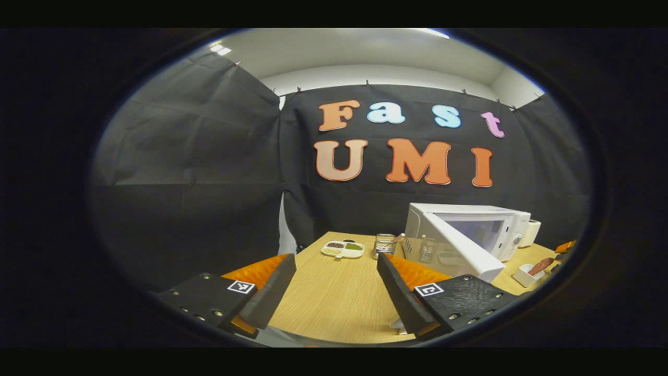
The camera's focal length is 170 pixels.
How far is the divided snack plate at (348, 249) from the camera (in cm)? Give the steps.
Real size ≈ 17.3 cm
Edge pixels: (321, 248), (363, 251)
Size in pixels = √((363 − 321)² + (251 − 248)²) = 42 px
Distance = focal length × real size / size in pixels = 170 × 17.3 / 42 = 70.0 cm
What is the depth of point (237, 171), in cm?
73.5
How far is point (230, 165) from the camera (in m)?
0.691
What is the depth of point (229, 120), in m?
0.664
